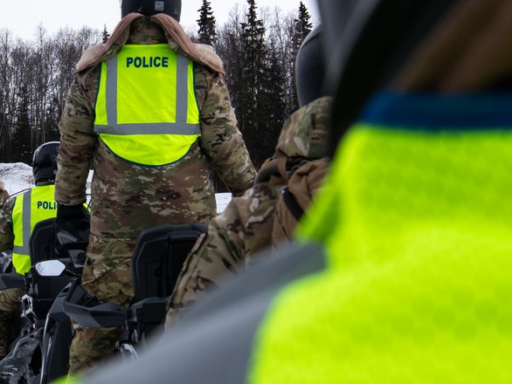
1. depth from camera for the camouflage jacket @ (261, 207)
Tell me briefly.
Maybe 11.4 feet.
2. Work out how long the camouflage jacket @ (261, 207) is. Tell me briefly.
Somewhere around 2.6 feet.
